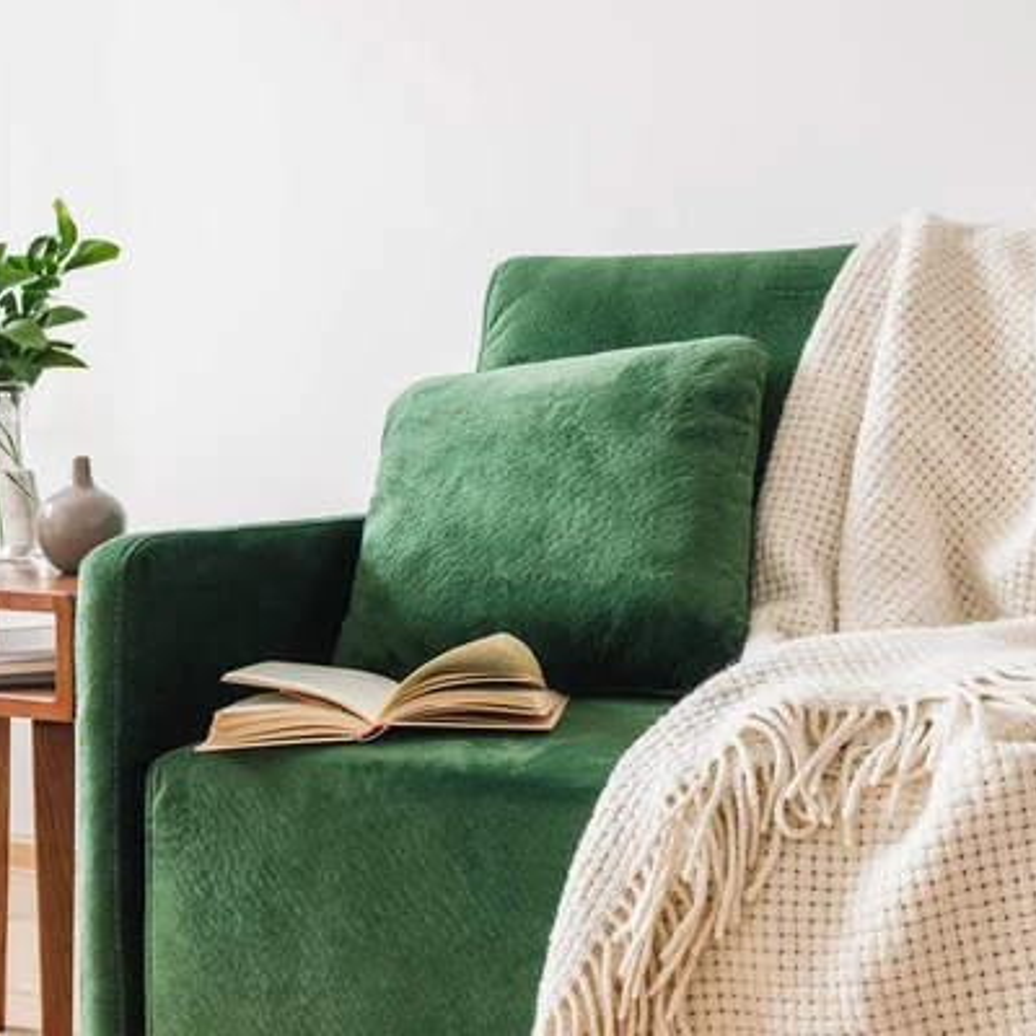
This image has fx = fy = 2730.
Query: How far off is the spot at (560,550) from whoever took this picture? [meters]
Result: 2.80
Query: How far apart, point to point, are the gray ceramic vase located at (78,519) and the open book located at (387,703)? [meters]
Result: 0.71
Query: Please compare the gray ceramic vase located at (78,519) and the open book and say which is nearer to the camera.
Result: open book
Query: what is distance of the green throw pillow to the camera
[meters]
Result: 2.81
